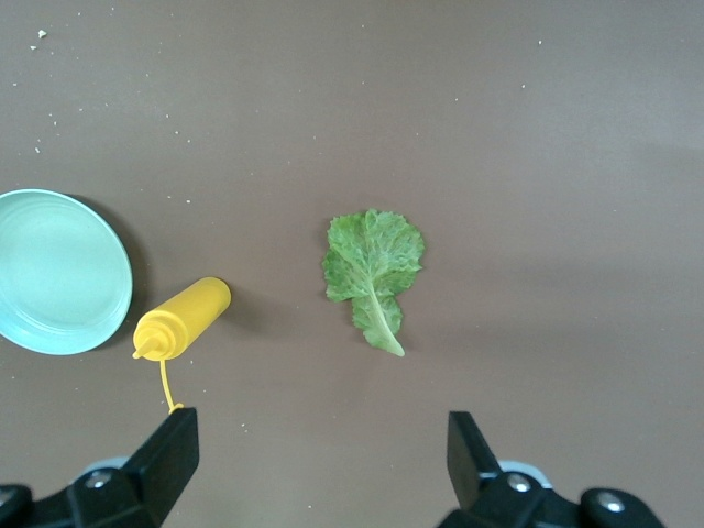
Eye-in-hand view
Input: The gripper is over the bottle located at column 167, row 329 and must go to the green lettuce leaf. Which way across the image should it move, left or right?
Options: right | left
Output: right
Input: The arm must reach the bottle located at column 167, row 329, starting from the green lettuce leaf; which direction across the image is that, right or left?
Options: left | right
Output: left
